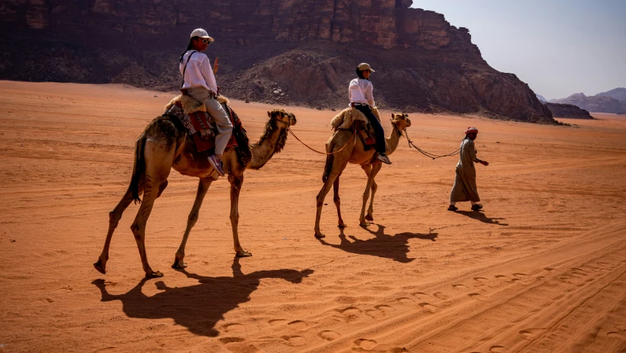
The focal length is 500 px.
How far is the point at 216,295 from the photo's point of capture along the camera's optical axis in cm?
686

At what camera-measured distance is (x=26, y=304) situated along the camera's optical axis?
6.09m

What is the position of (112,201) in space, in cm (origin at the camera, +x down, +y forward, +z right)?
(60, 1190, -477)

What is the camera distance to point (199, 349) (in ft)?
17.3

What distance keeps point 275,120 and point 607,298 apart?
5.97 meters

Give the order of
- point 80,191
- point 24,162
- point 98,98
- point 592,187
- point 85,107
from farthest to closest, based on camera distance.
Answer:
point 98,98 → point 85,107 → point 592,187 → point 24,162 → point 80,191

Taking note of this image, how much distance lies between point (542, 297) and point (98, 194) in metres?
10.2

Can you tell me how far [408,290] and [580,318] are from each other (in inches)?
89.4

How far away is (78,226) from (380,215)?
23.0ft

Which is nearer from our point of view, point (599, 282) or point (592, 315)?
point (592, 315)

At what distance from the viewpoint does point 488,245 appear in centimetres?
1004

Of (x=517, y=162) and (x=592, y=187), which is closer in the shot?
(x=592, y=187)

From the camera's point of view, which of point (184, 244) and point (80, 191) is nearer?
point (184, 244)

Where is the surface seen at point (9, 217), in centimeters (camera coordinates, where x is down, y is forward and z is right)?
(80, 984, -597)

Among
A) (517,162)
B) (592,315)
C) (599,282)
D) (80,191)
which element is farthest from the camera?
(517,162)

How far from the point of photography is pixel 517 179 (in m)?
20.1

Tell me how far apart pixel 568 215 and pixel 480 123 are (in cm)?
6803

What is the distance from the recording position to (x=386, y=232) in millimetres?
11000

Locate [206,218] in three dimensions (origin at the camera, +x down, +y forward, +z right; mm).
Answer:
(939, 11141, -2359)

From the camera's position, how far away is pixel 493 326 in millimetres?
6215

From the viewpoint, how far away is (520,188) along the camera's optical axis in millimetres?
17750

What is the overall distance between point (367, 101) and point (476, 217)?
4301 mm

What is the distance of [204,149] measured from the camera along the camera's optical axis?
25.6ft
